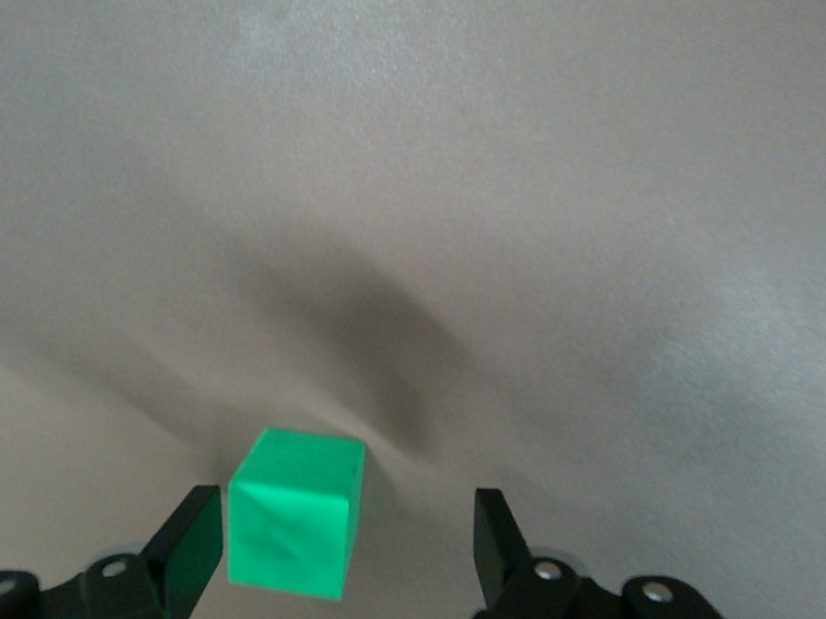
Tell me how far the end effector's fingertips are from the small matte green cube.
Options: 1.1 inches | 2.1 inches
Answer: 1.1 inches
